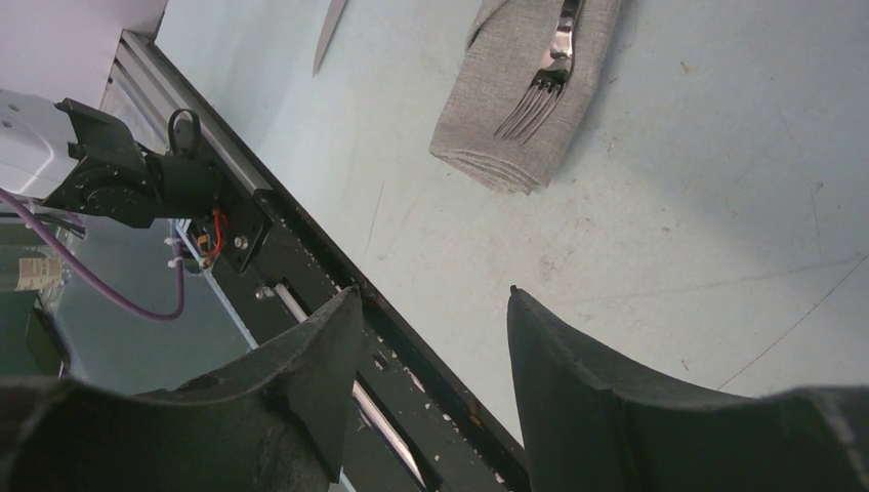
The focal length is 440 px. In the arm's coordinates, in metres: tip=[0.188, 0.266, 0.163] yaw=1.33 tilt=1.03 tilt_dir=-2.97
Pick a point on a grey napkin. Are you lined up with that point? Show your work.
Grey napkin: at (514, 166)
Going straight down, the gripper lands at: (570, 276)
Offset right in the picture ≈ -0.020 m
Offset up in the picture ≈ 0.066 m
Picture right, in the arm's axes = (cos(yaw), sin(yaw)) = (cos(1.33), sin(1.33)) = (0.238, 0.971)
Picture up, in the arm's axes = (-sin(yaw), cos(yaw)) = (-0.971, 0.238)
Move = offset right × picture right + offset up × picture up = -0.020 × (0.238, 0.971) + 0.066 × (-0.971, 0.238) = (-0.069, -0.004) m
Goal = tip + move = (0.188, 0.266) + (-0.069, -0.004) = (0.119, 0.262) m
Length of the move = √((-0.069)² + (-0.004)²) = 0.069 m
Lined up (within 0.02 m)? 0.069 ≥ 0.02, so no
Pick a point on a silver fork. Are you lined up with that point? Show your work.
Silver fork: at (541, 97)
Going straight down, the gripper lands at: (570, 276)
Offset right in the picture ≈ -0.010 m
Offset up in the picture ≈ 0.109 m
Picture right, in the arm's axes = (cos(yaw), sin(yaw)) = (cos(1.33), sin(1.33)) = (0.238, 0.971)
Picture up, in the arm's axes = (-sin(yaw), cos(yaw)) = (-0.971, 0.238)
Move = offset right × picture right + offset up × picture up = -0.010 × (0.238, 0.971) + 0.109 × (-0.971, 0.238) = (-0.108, 0.016) m
Goal = tip + move = (0.188, 0.266) + (-0.108, 0.016) = (0.080, 0.282) m
Length of the move = √((-0.108)² + 0.016²) = 0.109 m
Lined up (within 0.02 m)? 0.109 ≥ 0.02, so no
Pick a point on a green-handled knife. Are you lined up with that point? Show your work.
Green-handled knife: at (321, 46)
Going straight down, the gripper lands at: (570, 276)
Offset right in the picture ≈ -0.219 m
Offset up in the picture ≈ 0.199 m
Picture right, in the arm's axes = (cos(yaw), sin(yaw)) = (cos(1.33), sin(1.33)) = (0.238, 0.971)
Picture up, in the arm's axes = (-sin(yaw), cos(yaw)) = (-0.971, 0.238)
Move = offset right × picture right + offset up × picture up = -0.219 × (0.238, 0.971) + 0.199 × (-0.971, 0.238) = (-0.245, -0.165) m
Goal = tip + move = (0.188, 0.266) + (-0.245, -0.165) = (-0.057, 0.101) m
Length of the move = √((-0.245)² + (-0.165)²) = 0.295 m
Lined up (within 0.02 m)? 0.295 ≥ 0.02, so no
